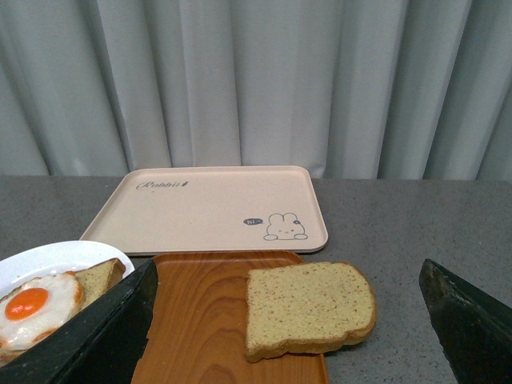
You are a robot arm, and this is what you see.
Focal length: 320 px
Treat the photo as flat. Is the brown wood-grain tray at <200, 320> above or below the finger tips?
Below

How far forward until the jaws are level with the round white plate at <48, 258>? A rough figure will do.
25 cm

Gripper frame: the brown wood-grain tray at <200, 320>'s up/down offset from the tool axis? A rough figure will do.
Down by 24 cm

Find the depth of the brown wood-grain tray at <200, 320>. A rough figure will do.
37 cm

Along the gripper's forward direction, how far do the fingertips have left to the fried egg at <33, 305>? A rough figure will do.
15 cm

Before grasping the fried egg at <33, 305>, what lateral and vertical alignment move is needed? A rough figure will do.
Left by 24 cm, down by 19 cm

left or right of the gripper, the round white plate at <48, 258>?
Left

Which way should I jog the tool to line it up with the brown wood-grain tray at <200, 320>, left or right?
Left

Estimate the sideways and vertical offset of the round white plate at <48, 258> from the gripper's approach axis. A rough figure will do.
Left by 29 cm, down by 22 cm

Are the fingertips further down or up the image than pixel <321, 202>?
Down

